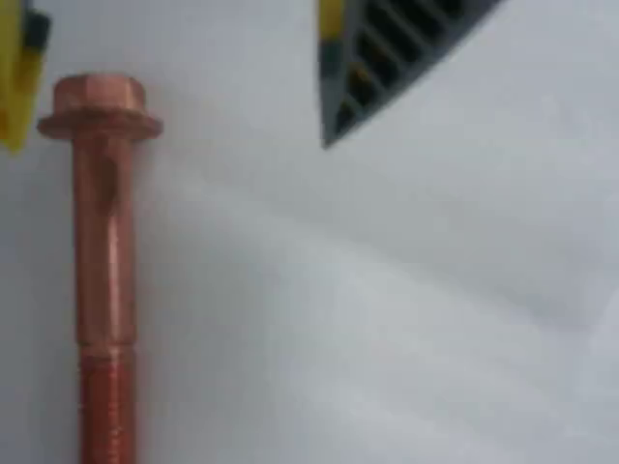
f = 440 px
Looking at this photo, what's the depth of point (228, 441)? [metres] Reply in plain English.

Looking through the camera, point (228, 441) is about 0.172 metres away.

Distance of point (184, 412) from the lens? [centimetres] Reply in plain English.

The distance from the camera to point (184, 412) is 17.2 centimetres.

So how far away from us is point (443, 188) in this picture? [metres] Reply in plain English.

From where the picture was taken, point (443, 188) is about 0.165 metres away.

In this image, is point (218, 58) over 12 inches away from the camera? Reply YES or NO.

NO

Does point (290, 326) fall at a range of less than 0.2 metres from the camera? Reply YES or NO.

YES

